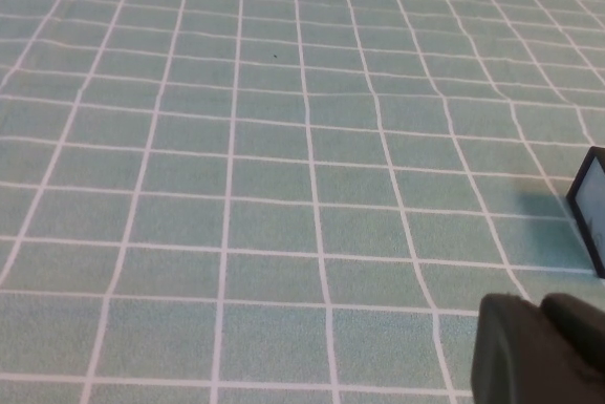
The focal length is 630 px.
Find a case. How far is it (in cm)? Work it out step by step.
Pixel: (603, 215)
Endpoints: (597, 147), (597, 274)
Apparent size = 274 - 147 = 127 px
True size ≈ 7.2 cm
Distance from the camera = focal length × true size / apparent size = 630 × 7.2 / 127 = 35.7 cm
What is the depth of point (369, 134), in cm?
41.3
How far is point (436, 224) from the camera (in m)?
0.35
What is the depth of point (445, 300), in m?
0.30
